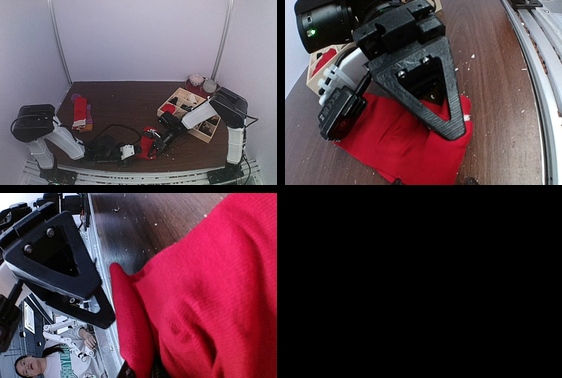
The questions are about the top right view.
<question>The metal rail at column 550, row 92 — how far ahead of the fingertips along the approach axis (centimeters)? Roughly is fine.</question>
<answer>6 cm</answer>
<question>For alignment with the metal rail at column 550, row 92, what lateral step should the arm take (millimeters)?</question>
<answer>right: 121 mm</answer>
